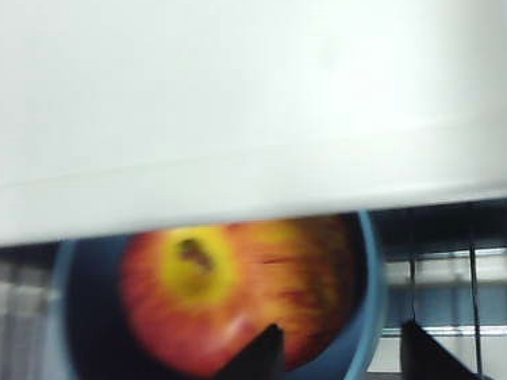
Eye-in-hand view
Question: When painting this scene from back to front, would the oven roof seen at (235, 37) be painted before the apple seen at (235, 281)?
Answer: no

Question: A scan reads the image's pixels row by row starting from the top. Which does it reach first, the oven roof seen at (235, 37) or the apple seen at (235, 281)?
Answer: the oven roof

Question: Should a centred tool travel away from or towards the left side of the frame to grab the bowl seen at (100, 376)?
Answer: towards

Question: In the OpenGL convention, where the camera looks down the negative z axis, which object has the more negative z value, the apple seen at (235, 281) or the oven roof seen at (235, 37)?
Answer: the apple

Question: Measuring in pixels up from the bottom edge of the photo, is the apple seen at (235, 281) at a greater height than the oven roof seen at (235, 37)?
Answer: no

